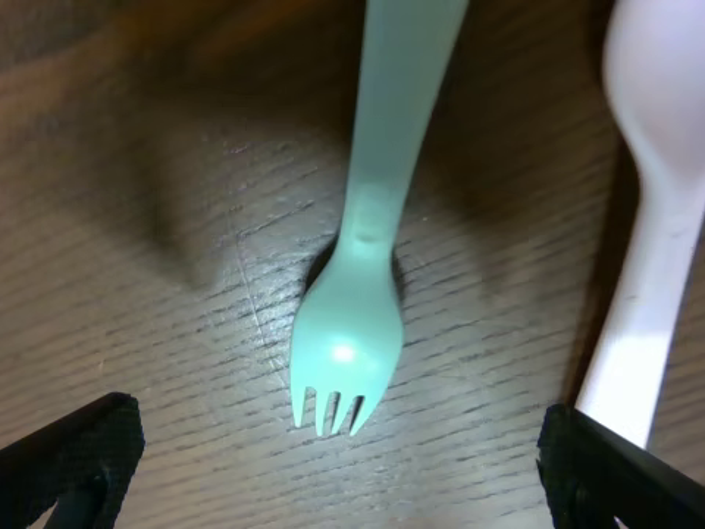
Two claims: the pale green plastic fork at x=356, y=296 is to the left of the white plastic utensil at x=679, y=177, or the pale green plastic fork at x=356, y=296 is to the right of the white plastic utensil at x=679, y=177, from the camera's view. Which direction appears in the true claim: right or left? left
If a divider were set up midway between the white plastic utensil at x=679, y=177 and the pale green plastic fork at x=356, y=296, which compartment would the pale green plastic fork at x=356, y=296 end up in, from the camera's view: left or right? left
